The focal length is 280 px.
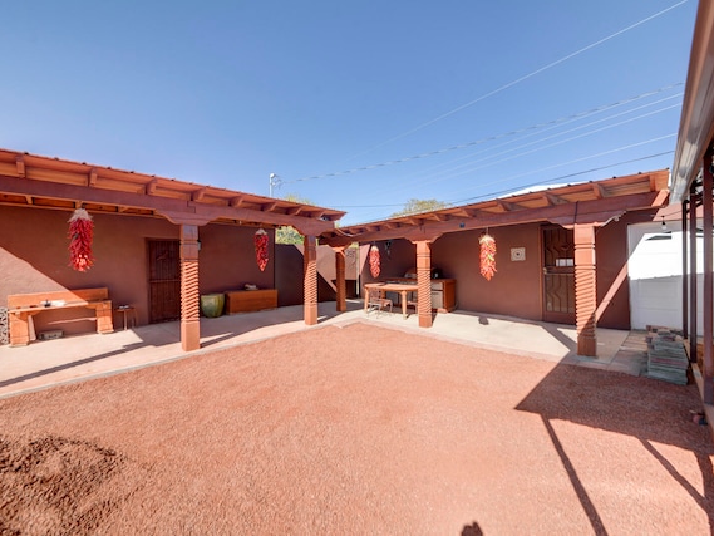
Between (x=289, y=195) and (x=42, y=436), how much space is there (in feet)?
99.9

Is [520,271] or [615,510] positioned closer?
[615,510]

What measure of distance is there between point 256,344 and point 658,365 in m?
6.86

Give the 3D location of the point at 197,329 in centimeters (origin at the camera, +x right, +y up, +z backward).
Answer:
(-323, -124, -564)

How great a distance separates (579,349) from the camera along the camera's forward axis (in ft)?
16.5

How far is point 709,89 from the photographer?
2.23m

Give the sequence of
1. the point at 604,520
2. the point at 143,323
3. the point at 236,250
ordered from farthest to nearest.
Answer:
the point at 236,250
the point at 143,323
the point at 604,520

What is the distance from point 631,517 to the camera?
1.85 metres

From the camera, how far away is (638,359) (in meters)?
4.74

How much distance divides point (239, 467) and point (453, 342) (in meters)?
4.85

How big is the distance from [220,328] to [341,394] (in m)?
5.11

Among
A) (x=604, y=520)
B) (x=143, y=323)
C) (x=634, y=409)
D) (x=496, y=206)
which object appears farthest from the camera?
(x=143, y=323)

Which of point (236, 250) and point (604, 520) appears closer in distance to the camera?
point (604, 520)

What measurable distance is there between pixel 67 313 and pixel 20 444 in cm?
571

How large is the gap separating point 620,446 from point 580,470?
0.69 metres

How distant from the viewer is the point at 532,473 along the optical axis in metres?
2.29

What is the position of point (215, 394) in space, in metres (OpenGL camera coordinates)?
(-1.94, -1.73, -3.81)

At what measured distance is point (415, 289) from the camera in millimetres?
8620

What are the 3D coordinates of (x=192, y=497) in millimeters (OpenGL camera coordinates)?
(-1225, -1713, -2078)

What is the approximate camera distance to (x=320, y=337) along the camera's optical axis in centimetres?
670

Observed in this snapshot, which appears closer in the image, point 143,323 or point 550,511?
point 550,511

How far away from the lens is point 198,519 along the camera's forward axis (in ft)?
6.18

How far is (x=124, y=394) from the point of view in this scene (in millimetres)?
3798
